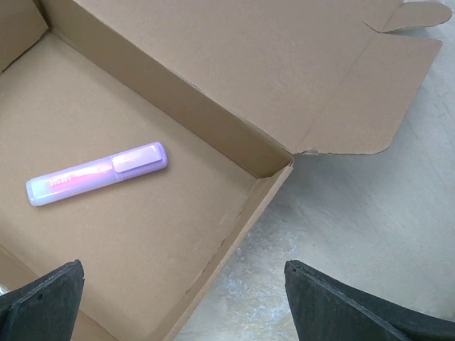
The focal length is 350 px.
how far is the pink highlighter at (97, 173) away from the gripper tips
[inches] 6.4
